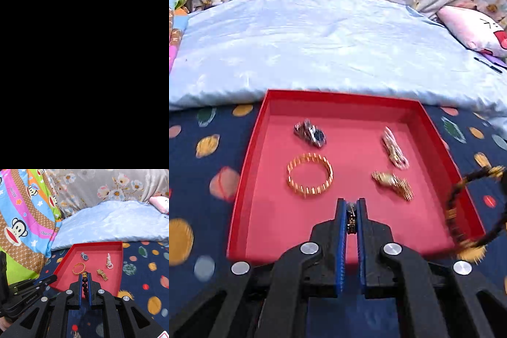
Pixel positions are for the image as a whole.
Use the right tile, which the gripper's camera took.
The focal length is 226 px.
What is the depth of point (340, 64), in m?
0.427
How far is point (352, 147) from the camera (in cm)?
31.8
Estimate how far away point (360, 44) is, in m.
0.539
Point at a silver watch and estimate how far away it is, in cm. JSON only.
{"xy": [310, 132], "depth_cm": 29.9}
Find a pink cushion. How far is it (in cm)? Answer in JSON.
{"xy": [479, 27], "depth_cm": 82.6}
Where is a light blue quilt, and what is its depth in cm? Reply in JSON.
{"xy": [336, 47], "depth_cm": 49.2}
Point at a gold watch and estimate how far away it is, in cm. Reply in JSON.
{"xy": [393, 183], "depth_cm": 27.1}
